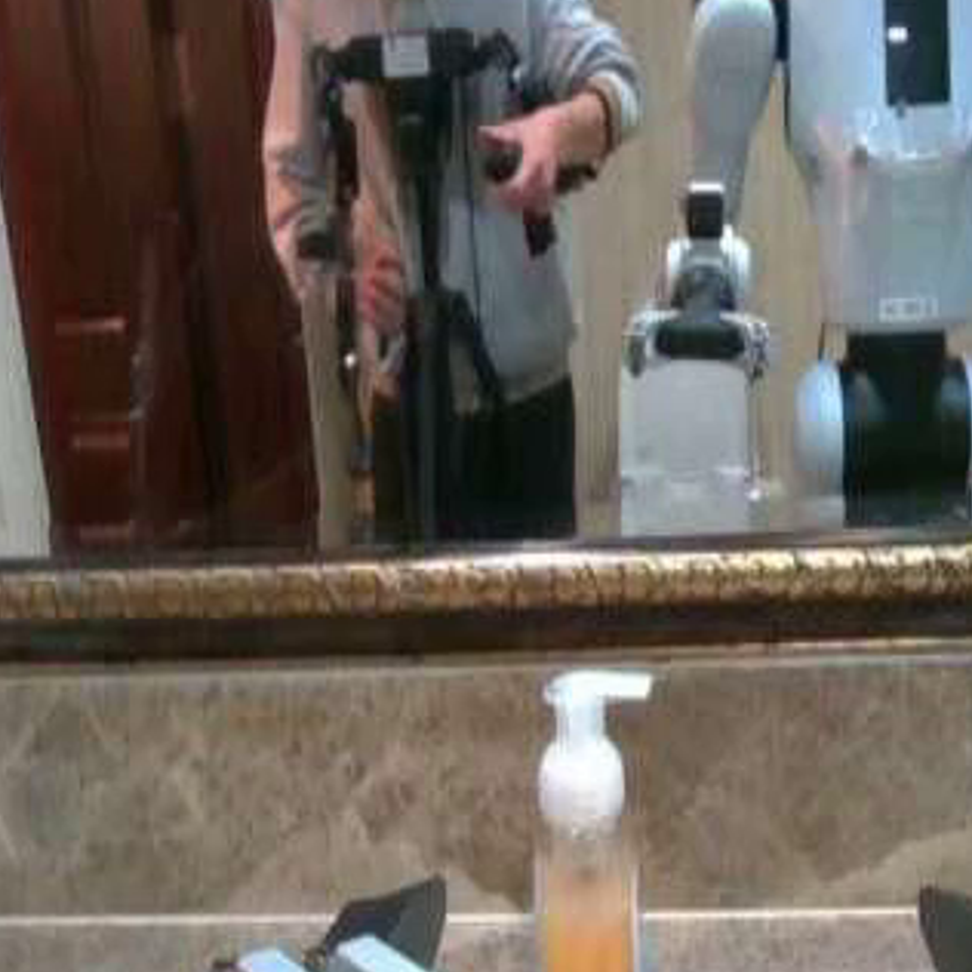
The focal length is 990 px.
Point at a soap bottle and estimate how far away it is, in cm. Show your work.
Location: (582, 868)
Opposite edges: (540, 844), (632, 848)
Size in pixels = √((632 − 540)² + (848 − 844)²) = 92 px
Physical size ≈ 3.4 cm
Depth = focal length × physical size / size in pixels = 990 × 3.4 / 92 = 36.6 cm
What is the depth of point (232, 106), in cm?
136.0
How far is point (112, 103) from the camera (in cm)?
131.8
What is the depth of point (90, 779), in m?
0.458
